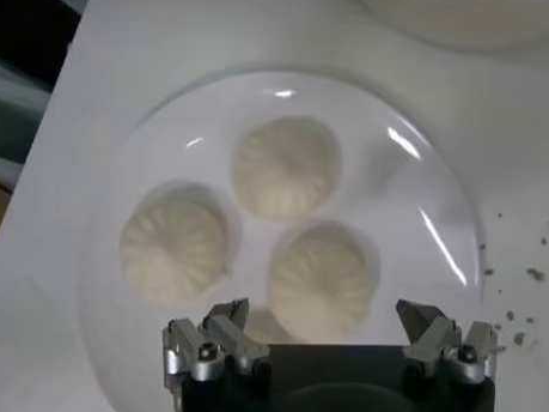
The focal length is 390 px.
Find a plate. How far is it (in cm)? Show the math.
Location: (398, 204)
Edge pixels: (78, 300), (443, 162)
Apparent size = √((443 - 78)² + (300 - 162)²) = 390 px
Real size ≈ 30.7 cm
Distance from the camera = focal length × real size / apparent size = 390 × 30.7 / 390 = 30.7 cm
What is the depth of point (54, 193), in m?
0.333
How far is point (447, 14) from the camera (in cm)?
35.4
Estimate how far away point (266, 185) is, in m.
0.331
